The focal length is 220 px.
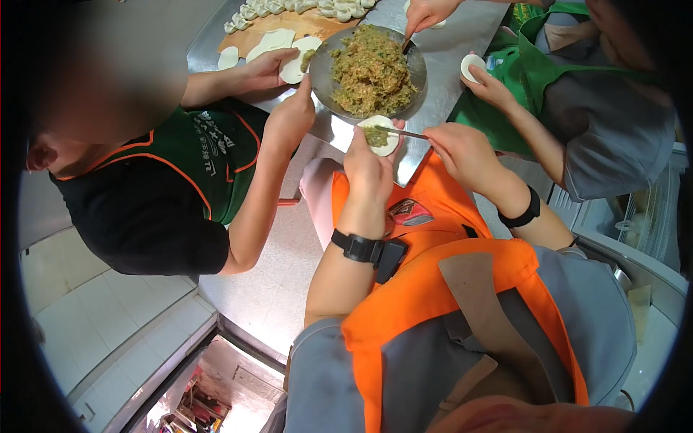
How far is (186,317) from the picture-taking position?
106.1cm

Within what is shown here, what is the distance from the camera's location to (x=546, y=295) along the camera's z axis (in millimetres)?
144

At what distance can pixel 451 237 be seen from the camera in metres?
0.382

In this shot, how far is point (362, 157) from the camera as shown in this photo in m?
0.304

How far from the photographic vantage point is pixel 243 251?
361mm

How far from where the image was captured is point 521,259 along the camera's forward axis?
19.1cm

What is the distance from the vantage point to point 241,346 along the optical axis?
4.462 feet

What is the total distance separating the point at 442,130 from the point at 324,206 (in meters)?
0.346

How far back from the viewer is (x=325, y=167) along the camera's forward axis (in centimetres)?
54.3

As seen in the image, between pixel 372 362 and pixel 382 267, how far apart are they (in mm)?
159

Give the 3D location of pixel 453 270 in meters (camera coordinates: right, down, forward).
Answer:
(0.105, 0.049, 0.219)

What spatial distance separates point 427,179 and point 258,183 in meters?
0.371

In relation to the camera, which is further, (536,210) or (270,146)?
(270,146)

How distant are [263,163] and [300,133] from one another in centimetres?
7.5

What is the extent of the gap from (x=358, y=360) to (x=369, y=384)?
0.027 meters

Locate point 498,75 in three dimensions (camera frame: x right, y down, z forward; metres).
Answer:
(0.362, -0.377, 0.380)

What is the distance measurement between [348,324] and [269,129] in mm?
301

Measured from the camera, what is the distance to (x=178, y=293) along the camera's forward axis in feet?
3.673

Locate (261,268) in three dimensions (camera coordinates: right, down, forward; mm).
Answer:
(-540, 254, 1180)
